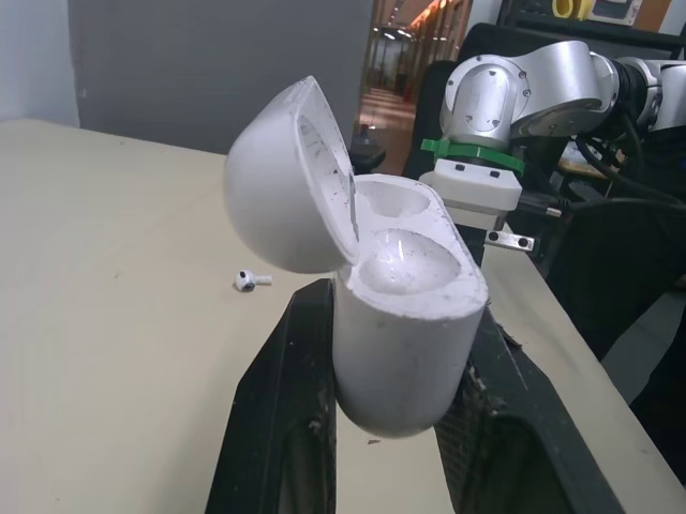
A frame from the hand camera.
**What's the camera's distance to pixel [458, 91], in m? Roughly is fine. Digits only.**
0.30

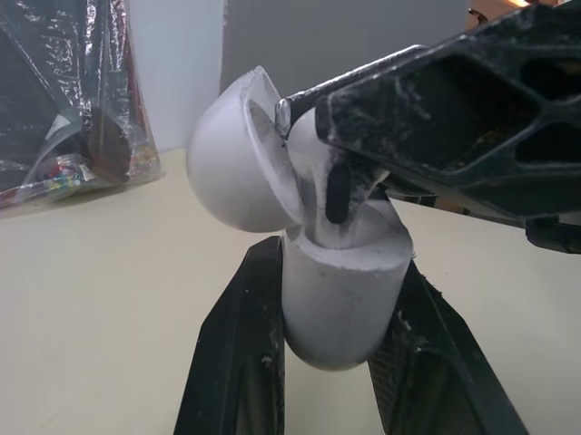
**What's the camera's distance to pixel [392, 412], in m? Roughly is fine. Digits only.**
0.06

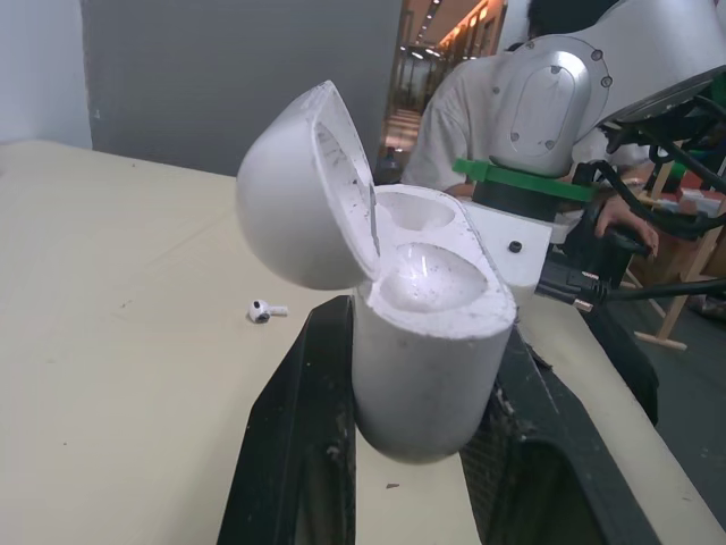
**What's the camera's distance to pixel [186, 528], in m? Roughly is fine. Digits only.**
0.18

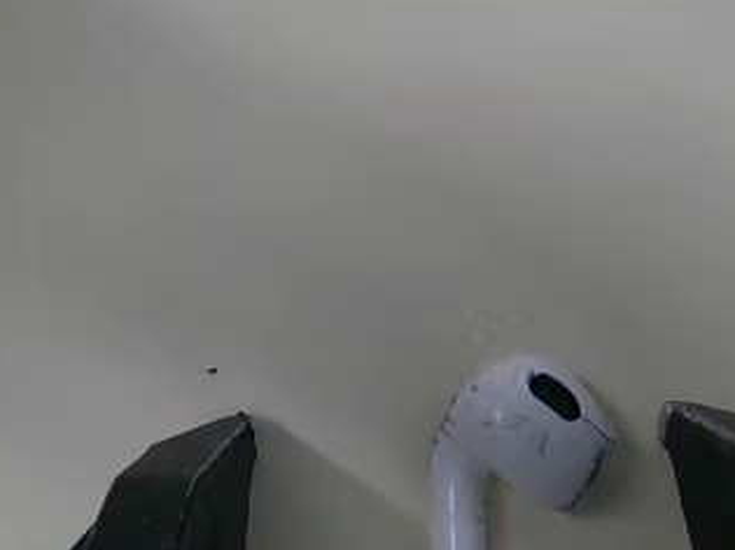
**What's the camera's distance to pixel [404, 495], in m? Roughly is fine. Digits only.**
0.10

